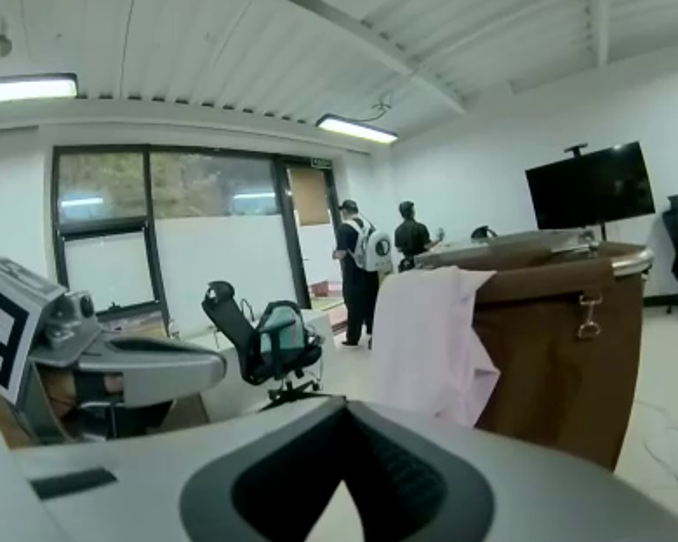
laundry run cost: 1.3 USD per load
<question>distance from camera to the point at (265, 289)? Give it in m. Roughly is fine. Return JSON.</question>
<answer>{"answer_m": 3.26}</answer>
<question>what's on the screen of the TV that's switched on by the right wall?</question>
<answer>nothing, the TV is off</answer>
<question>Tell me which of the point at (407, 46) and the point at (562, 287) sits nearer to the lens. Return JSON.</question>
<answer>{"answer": "point at (562, 287)"}</answer>
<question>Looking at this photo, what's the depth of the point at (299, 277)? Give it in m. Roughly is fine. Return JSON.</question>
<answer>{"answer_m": 3.54}</answer>
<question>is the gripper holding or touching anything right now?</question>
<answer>No, the gripper doesn't appear to be holding anything.</answer>
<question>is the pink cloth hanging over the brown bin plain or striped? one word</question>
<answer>Plain</answer>
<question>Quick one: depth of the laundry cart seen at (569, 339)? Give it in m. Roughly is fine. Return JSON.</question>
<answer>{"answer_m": 0.28}</answer>
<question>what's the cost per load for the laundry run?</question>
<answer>1.3 USD per load</answer>
